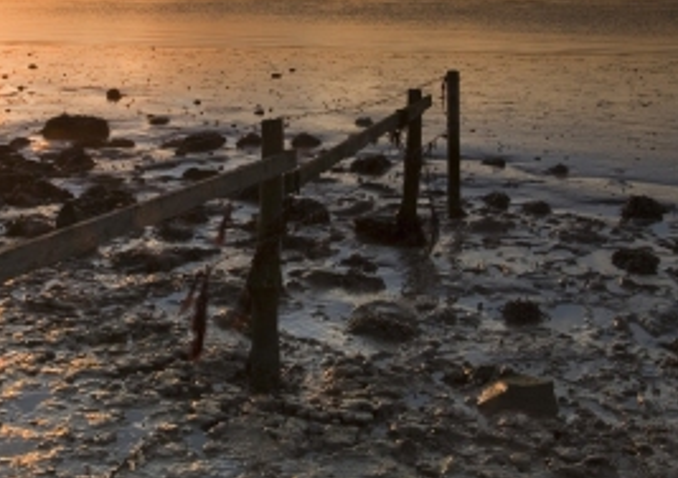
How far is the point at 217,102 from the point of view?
1085 inches

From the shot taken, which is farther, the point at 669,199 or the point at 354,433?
the point at 669,199

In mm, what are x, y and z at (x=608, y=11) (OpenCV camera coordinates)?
(17099, -14671, 73701)

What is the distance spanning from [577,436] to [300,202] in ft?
23.7

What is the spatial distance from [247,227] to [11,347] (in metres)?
5.11

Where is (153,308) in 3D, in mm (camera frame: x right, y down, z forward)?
(-1709, 647, 10205)

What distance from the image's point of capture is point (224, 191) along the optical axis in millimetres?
7490

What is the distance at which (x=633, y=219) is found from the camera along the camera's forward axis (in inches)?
595

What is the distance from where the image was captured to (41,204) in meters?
14.5

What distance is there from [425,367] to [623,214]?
275 inches

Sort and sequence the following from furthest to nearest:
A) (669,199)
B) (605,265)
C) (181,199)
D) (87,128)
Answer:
1. (87,128)
2. (669,199)
3. (605,265)
4. (181,199)

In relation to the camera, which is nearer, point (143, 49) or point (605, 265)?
point (605, 265)

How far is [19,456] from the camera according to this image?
6.93 m

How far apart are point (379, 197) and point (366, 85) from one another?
17.4 metres

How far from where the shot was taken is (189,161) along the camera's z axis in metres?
18.4

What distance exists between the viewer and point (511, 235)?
14013 millimetres

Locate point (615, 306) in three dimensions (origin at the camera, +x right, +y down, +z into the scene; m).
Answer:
(2.58, 0.62, 11.09)

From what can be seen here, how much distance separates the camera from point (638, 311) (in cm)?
1094

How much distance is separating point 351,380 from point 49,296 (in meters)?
3.30

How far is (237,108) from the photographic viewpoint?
26.6m

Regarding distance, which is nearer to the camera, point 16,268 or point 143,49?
point 16,268

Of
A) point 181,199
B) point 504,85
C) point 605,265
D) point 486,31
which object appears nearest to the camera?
point 181,199

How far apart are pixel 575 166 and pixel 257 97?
11516 mm
